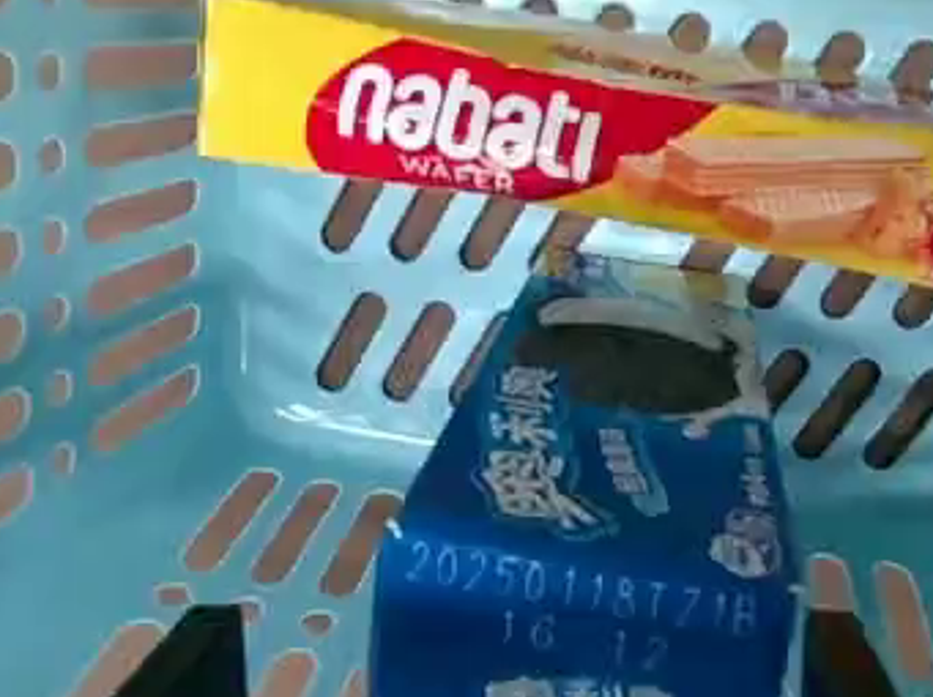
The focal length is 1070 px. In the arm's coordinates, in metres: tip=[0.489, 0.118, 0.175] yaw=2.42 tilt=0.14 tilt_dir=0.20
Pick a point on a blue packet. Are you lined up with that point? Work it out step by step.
Blue packet: at (592, 580)
Where the gripper would land: (528, 635)
Offset right in the image: about 0.010 m
Offset up in the image: about 0.009 m
Image right, in the arm's axes = (cos(yaw), sin(yaw)) = (cos(2.42), sin(2.42)) = (-0.751, 0.661)
Image up, in the arm's axes = (-sin(yaw), cos(yaw)) = (-0.661, -0.751)
Move = offset right * image right + offset up * image up = 0.010 * (-0.751, 0.661) + 0.009 * (-0.661, -0.751) = (-0.013, 0.000) m
Target = tip + move = (0.489, 0.118) + (-0.013, 0.000) = (0.476, 0.118) m
Distance to move = sqrt((-0.013)^2 + 0.000^2) = 0.013 m
Lined up (within 0.02 m)? 0.013 < 0.02, so yes
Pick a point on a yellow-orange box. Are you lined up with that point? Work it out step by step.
Yellow-orange box: at (666, 151)
Where the gripper would land: (528, 635)
Offset right in the image: about 0.018 m
Offset up in the image: about 0.063 m
Image right, in the arm's axes = (cos(yaw), sin(yaw)) = (cos(2.42), sin(2.42)) = (-0.751, 0.661)
Image up, in the arm's axes = (-sin(yaw), cos(yaw)) = (-0.661, -0.751)
Move = offset right * image right + offset up * image up = 0.018 * (-0.751, 0.661) + 0.063 * (-0.661, -0.751) = (-0.055, -0.035) m
Target = tip + move = (0.489, 0.118) + (-0.055, -0.035) = (0.434, 0.083) m
Distance to move = sqrt((-0.055)^2 + (-0.035)^2) = 0.065 m
Lined up (within 0.02 m)? 0.065 >= 0.02, so no
